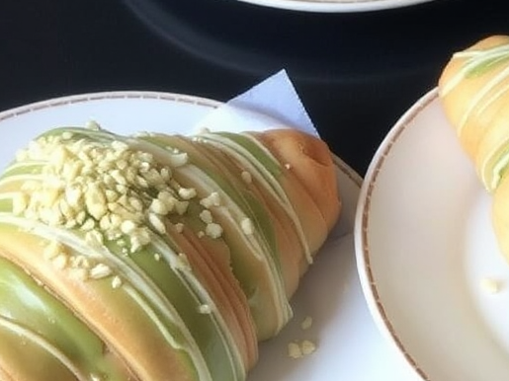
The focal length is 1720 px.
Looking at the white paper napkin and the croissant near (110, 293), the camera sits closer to the croissant.
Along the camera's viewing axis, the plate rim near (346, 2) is 64 centimeters out.
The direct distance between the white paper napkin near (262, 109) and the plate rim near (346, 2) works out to 7 centimeters.
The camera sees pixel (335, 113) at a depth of 64 centimeters.
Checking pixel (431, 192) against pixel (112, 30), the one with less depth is pixel (431, 192).
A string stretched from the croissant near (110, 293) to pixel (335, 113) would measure 16 centimeters.
